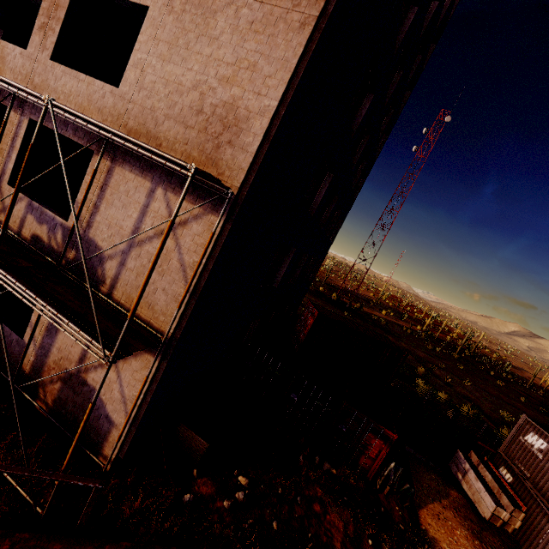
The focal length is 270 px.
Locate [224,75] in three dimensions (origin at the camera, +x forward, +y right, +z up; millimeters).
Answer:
(6582, -1203, 4782)

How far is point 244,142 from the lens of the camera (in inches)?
253

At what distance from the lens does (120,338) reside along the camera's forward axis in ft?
17.3

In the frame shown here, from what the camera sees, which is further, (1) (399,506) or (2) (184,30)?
(1) (399,506)

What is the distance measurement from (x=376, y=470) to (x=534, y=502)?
25.6 feet

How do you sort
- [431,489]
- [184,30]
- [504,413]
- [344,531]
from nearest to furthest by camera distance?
[184,30]
[344,531]
[431,489]
[504,413]

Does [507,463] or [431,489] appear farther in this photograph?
[507,463]

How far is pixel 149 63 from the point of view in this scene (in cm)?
718

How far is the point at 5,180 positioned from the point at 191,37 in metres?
7.37

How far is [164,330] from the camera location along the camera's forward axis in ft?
23.2

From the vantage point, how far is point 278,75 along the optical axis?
6.20 m

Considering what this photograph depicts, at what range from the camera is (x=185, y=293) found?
659 cm

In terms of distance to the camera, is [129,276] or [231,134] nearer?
[231,134]

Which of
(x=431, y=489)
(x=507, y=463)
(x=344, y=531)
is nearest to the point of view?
(x=344, y=531)

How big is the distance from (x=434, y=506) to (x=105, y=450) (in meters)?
13.9

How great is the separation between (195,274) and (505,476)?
19.7 metres

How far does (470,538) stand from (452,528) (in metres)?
0.67

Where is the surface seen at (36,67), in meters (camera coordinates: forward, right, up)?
(8.34, -7.24, 6.30)

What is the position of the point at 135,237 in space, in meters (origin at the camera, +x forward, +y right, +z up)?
(7.32, -3.72, 0.99)

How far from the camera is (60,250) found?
8070mm

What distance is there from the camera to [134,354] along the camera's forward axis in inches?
289

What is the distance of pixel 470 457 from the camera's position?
644 inches

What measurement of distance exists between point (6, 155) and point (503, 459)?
26.6 metres
